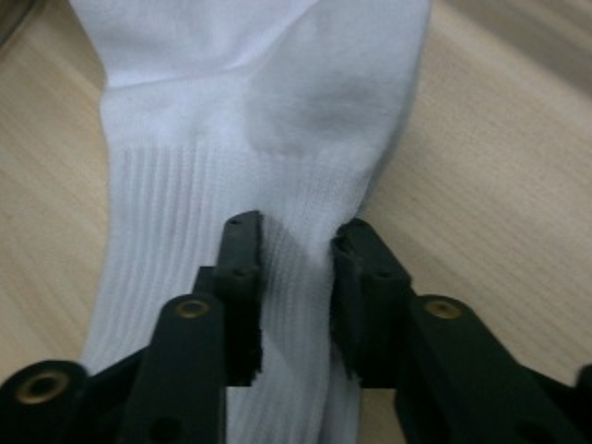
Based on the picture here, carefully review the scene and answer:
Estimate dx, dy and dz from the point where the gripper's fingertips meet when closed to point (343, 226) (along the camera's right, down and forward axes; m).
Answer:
(0.012, -0.005, -0.020)

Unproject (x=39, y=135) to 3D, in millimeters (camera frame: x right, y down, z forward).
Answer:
(-87, -29, 129)

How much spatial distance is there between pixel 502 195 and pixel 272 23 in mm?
75

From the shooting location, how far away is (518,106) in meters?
0.113

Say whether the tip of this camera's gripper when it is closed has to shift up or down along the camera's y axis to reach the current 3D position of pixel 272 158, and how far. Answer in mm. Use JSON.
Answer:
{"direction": "up", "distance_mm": 22}

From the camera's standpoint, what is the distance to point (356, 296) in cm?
7.7

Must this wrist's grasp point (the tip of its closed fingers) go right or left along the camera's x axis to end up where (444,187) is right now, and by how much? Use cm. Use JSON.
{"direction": "right", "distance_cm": 4.2}

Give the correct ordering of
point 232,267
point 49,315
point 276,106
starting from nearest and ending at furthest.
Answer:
point 232,267 → point 276,106 → point 49,315

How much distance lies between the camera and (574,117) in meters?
0.112

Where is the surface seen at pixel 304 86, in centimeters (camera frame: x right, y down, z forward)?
(0.2, -3.3, 9.7)

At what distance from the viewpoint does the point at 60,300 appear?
4.80 inches

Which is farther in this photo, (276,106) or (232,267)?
(276,106)

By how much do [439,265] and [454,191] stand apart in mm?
20

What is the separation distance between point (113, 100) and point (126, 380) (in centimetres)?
8.0

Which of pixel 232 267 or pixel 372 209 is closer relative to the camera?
pixel 232 267

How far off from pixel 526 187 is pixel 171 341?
9.8cm

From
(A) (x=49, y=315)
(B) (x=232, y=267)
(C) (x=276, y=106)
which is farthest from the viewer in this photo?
(A) (x=49, y=315)

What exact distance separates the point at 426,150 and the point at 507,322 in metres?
0.050

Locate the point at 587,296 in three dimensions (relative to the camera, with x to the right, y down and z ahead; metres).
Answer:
(0.072, 0.019, 0.107)

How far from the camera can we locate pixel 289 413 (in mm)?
92

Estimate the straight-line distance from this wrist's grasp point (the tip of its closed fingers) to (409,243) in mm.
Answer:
33

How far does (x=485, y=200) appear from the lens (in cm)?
11.2

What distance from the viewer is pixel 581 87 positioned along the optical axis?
112 millimetres

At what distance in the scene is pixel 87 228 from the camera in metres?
0.123

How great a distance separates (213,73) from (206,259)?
0.050m

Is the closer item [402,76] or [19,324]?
[402,76]

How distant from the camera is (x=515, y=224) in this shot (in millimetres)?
110
